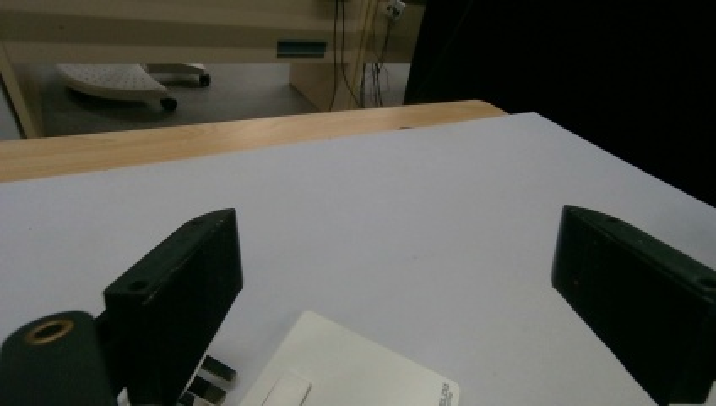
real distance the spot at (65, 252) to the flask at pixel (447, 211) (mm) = not in the image
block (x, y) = (355, 373)
